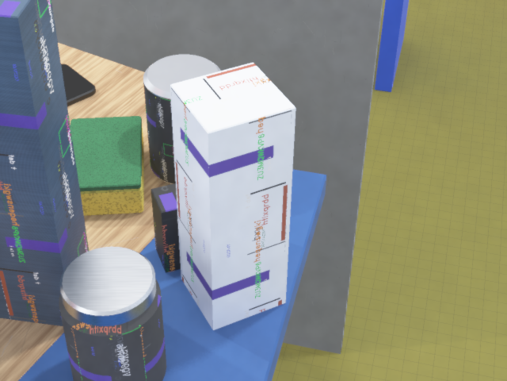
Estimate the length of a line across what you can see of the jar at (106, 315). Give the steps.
Real span ≈ 7.1 cm
Edges: (62, 319), (162, 311)
Span in the image = √((162 − 62)² + (319 − 311)²) = 100 px
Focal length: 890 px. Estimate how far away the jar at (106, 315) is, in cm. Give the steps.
Depth = focal length × real span ÷ span in the image = 890 × 7.1 ÷ 100 = 63.2 cm
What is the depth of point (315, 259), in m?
1.429
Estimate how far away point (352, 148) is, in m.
1.271
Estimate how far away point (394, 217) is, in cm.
183.4
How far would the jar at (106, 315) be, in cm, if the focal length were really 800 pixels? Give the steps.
Depth = focal length × real span ÷ span in the image = 800 × 7.1 ÷ 100 = 56.8 cm
